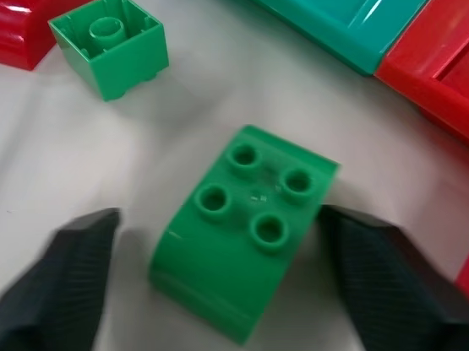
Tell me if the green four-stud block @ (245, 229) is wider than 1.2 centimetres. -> yep
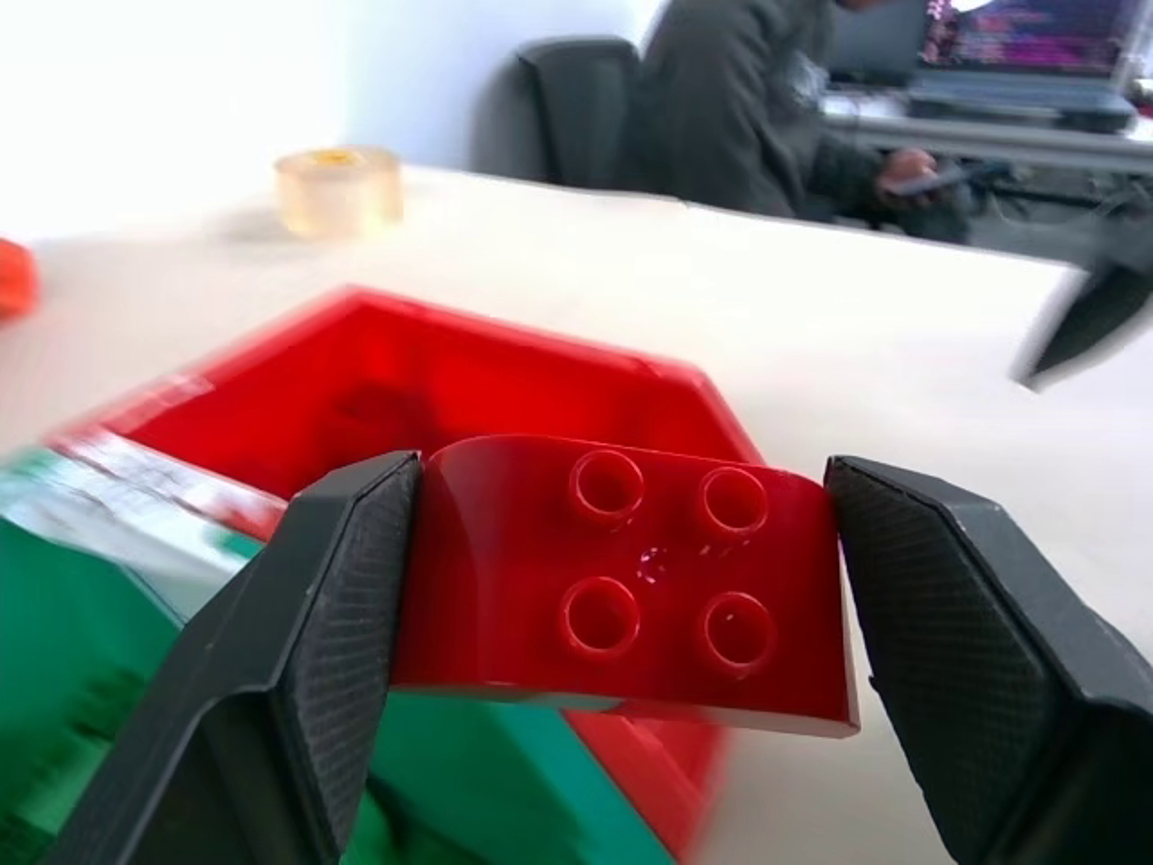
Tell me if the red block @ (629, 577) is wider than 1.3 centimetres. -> yep
